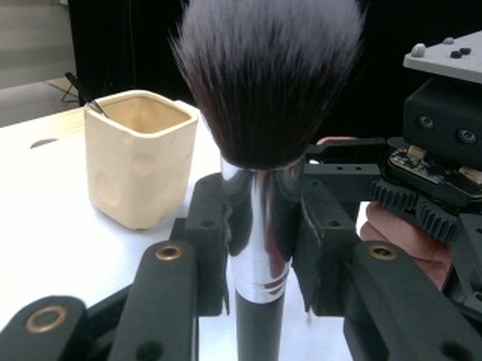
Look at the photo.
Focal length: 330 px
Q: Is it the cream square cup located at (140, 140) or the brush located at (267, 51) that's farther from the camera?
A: The cream square cup
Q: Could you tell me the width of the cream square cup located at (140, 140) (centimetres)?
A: 9.3 cm
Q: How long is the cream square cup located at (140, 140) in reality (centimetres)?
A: 13.7 cm
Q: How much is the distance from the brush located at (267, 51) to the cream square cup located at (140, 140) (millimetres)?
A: 212 mm
